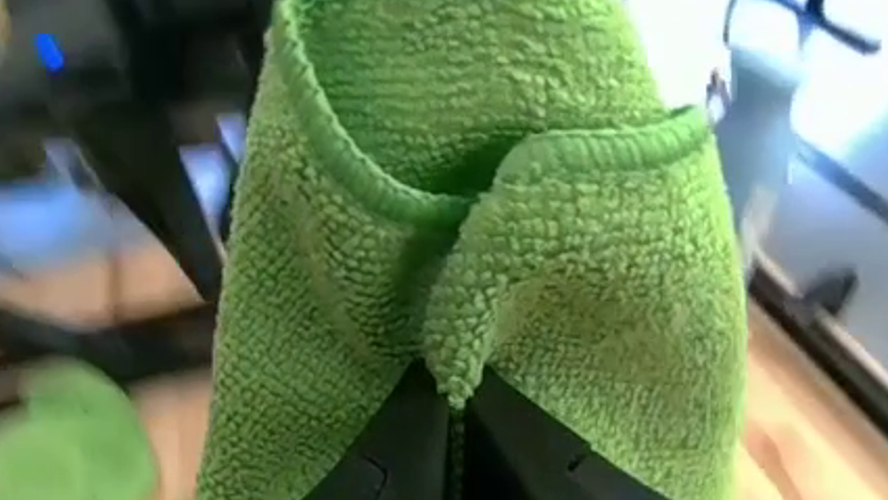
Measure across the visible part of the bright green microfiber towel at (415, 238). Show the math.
Real size ≈ 8.2 cm
Opposite edges: (226, 243), (732, 231)
Size in the image = √((732 - 226)² + (243 - 231)²) = 506 px
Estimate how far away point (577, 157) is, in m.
0.095
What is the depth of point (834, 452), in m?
0.467
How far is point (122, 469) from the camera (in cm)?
48.1
